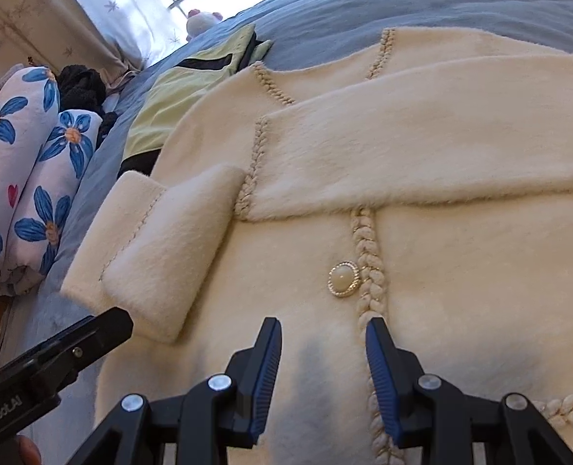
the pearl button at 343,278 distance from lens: 168 millimetres
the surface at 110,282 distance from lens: 217 millimetres
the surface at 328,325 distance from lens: 155 millimetres
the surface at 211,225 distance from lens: 236 millimetres
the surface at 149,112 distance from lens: 482 millimetres
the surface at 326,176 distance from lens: 220 millimetres
